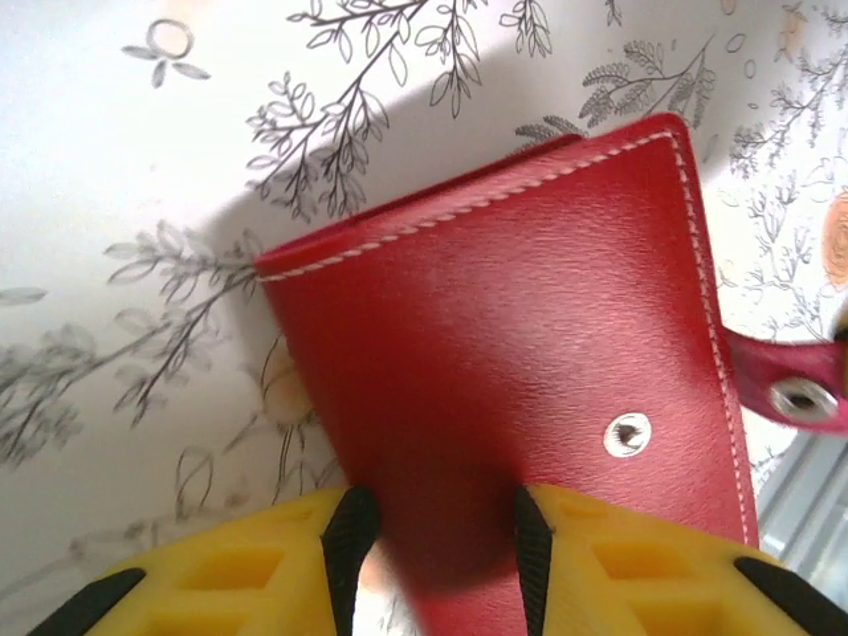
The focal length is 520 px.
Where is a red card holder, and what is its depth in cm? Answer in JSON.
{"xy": [475, 325], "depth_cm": 8.4}
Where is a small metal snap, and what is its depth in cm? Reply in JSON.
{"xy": [628, 431], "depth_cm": 9.5}
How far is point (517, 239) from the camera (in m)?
0.081
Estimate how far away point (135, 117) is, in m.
0.076
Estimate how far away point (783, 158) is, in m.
0.181
